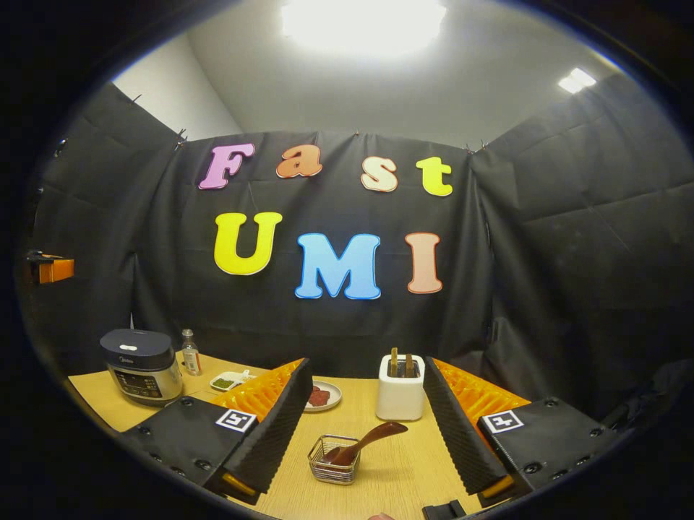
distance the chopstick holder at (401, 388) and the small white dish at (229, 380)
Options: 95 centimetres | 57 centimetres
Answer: 57 centimetres
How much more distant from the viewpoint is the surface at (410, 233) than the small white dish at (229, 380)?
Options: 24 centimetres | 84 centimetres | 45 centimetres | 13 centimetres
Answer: 45 centimetres
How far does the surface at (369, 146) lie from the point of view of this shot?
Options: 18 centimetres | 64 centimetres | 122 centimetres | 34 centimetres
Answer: 122 centimetres
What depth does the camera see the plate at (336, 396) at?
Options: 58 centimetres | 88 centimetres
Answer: 58 centimetres
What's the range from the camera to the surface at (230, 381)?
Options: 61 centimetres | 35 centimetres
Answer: 61 centimetres
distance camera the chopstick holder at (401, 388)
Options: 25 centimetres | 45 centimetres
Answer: 45 centimetres
